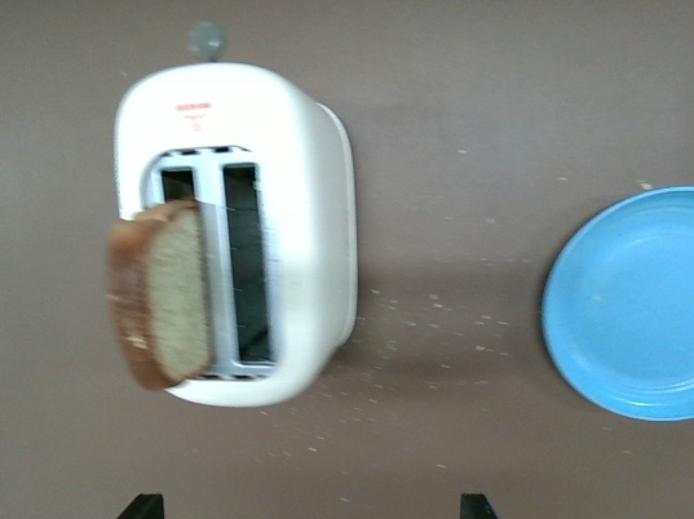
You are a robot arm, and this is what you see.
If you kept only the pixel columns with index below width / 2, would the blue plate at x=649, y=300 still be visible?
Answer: no
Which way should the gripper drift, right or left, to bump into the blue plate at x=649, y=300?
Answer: right
